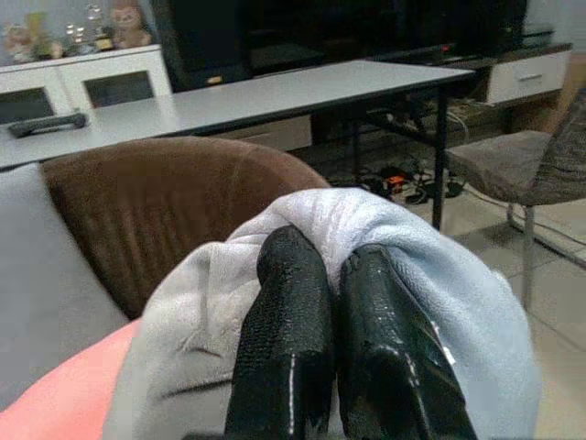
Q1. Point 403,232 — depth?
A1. Around 9.5 centimeters.

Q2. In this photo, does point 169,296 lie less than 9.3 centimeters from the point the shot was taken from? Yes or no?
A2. No.

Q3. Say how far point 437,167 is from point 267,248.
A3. Around 134.2 centimeters.

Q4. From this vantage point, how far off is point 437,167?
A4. Around 131.9 centimeters.

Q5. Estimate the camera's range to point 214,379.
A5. Around 10.0 centimeters.

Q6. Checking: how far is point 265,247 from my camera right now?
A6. Around 9.1 centimeters.

